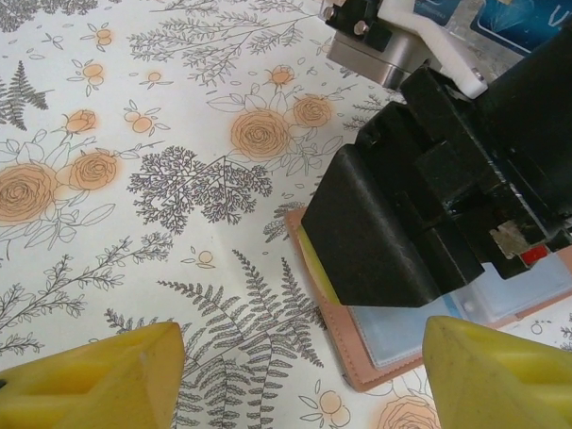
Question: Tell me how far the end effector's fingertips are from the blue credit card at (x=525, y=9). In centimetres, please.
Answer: 30.4 centimetres

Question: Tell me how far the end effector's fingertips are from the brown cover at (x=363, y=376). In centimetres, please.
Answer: 10.9 centimetres

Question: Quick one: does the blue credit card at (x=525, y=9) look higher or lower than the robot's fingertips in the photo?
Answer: higher

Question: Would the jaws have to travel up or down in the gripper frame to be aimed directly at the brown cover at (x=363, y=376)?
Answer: down

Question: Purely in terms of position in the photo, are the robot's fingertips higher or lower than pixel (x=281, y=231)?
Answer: lower

